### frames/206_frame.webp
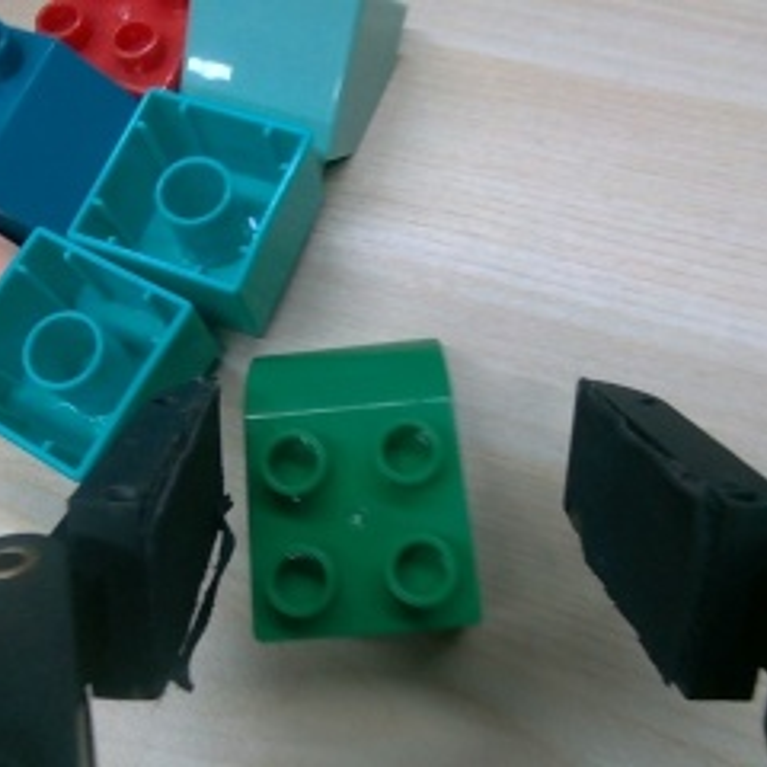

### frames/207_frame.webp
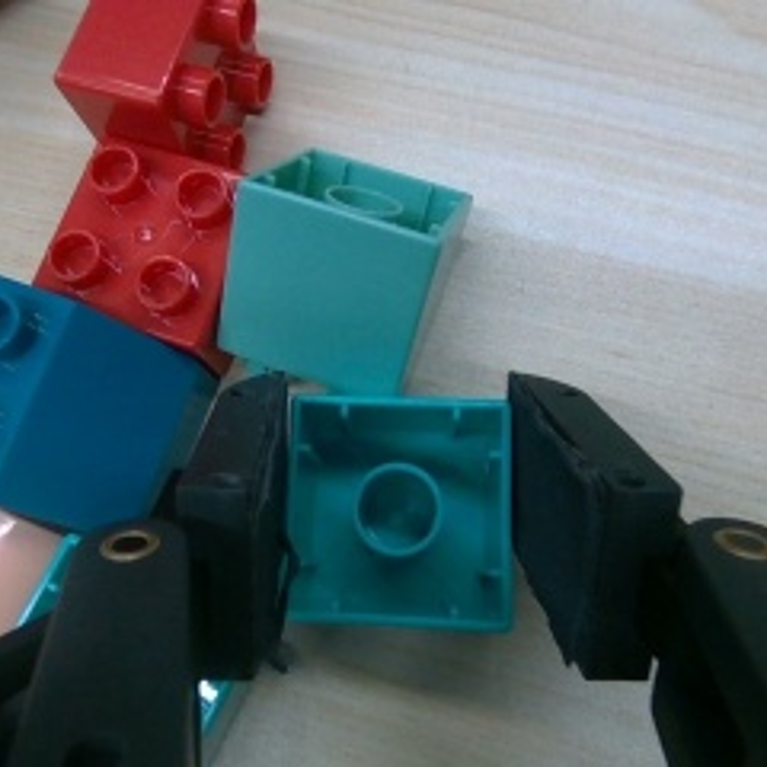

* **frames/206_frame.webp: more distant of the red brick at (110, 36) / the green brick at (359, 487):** The red brick
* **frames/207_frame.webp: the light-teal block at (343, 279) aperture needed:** 3 centimeters
